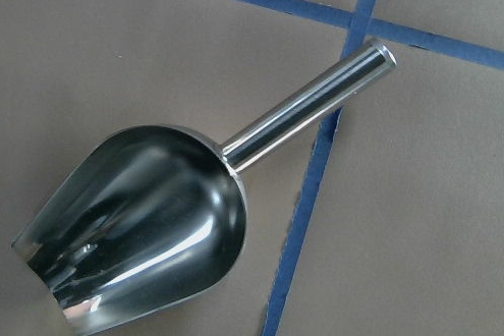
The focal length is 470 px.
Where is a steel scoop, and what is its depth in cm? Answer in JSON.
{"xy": [144, 236], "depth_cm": 27.0}
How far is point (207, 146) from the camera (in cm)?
24.0
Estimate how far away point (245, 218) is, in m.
0.25
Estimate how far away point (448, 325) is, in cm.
27.9
